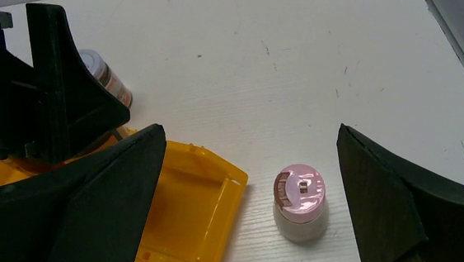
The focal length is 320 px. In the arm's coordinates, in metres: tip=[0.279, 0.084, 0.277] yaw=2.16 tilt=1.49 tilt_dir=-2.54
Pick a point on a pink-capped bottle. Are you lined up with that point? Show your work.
Pink-capped bottle: at (298, 202)
Spot straight below the gripper: (288, 239)
Gap right in the picture ≈ 0.017 m
Gap up in the picture ≈ 0.014 m
Picture right, in the arm's axes = (cos(yaw), sin(yaw)) = (cos(2.16), sin(2.16)) = (-0.556, 0.831)
Picture up, in the arm's axes = (-sin(yaw), cos(yaw)) = (-0.831, -0.556)
Move = gap right × picture right + gap up × picture up = 0.017 × (-0.556, 0.831) + 0.014 × (-0.831, -0.556) = (-0.021, 0.006) m
Target = tip + move = (0.279, 0.084) + (-0.021, 0.006) = (0.258, 0.090) m
Length of the move = √((-0.021)² + 0.006²) = 0.022 m
Lined up (within 0.02 m)? 0.022 ≥ 0.02, so no
